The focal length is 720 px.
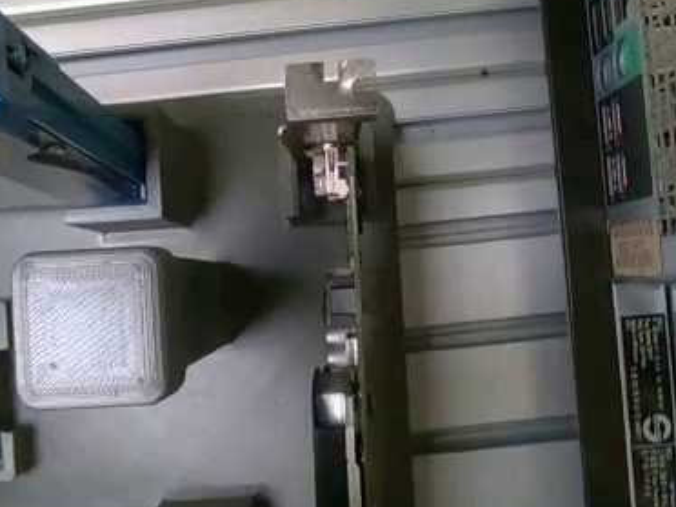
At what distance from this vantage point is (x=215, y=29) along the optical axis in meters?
0.273

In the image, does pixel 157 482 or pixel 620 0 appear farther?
pixel 157 482

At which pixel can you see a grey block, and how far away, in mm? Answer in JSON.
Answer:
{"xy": [88, 329], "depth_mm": 125}

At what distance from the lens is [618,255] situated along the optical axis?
0.793 feet

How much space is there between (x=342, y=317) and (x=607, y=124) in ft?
0.389

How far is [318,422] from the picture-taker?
192 mm

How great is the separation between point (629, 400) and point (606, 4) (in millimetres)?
134

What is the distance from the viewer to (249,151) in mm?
265

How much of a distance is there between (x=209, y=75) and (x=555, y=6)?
0.129m

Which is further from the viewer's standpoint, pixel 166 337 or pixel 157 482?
pixel 157 482

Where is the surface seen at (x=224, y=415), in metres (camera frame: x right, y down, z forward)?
(-0.042, 0.059, 0.260)

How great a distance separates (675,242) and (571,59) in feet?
0.278

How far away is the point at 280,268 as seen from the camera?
26.3cm

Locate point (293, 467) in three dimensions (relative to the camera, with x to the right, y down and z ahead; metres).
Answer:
(-0.016, 0.079, 0.260)

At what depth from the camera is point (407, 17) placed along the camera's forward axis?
272mm

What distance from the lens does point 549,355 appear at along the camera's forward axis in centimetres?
26.6

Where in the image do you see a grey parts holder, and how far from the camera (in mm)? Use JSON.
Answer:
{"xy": [224, 429], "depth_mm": 260}

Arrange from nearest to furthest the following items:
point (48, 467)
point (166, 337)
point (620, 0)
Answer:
point (166, 337) < point (620, 0) < point (48, 467)

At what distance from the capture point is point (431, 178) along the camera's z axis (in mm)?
270
